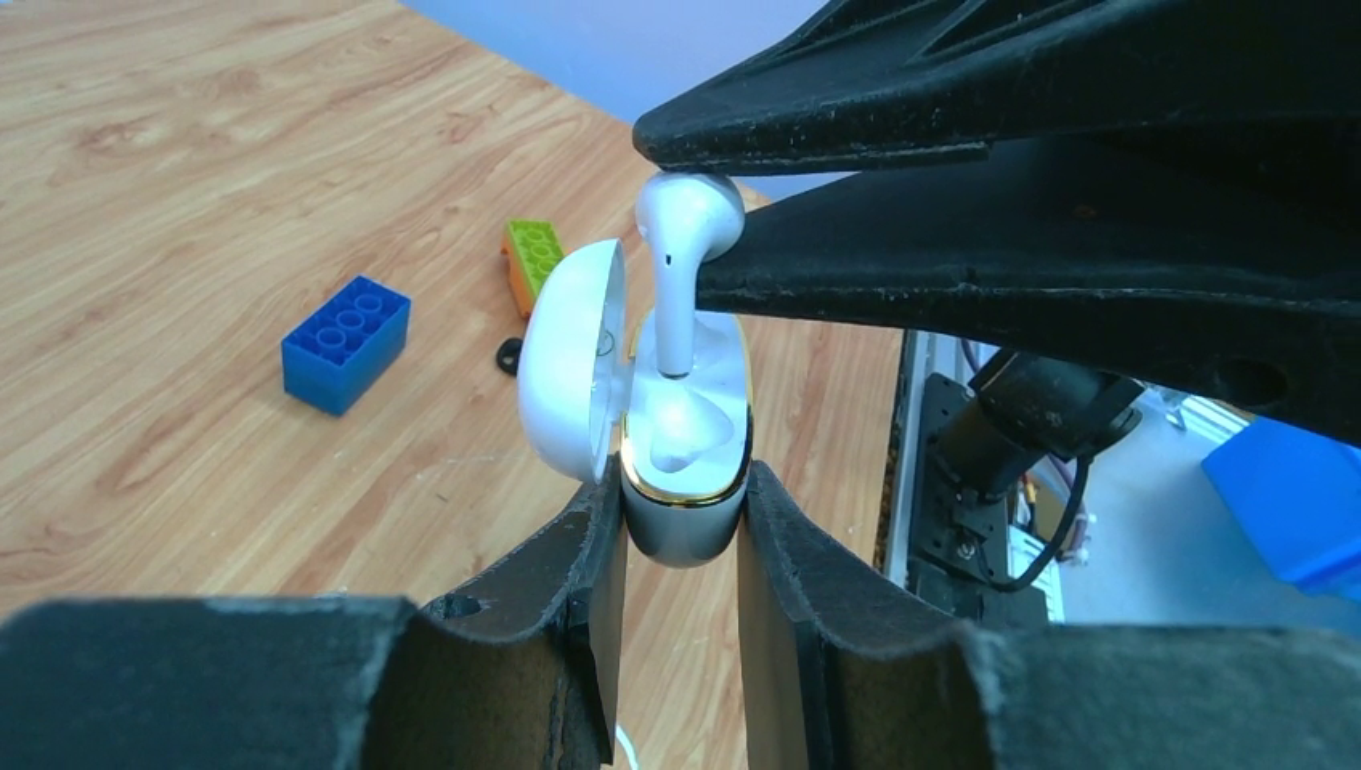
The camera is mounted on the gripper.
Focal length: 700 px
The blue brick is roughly 1.8 in across.
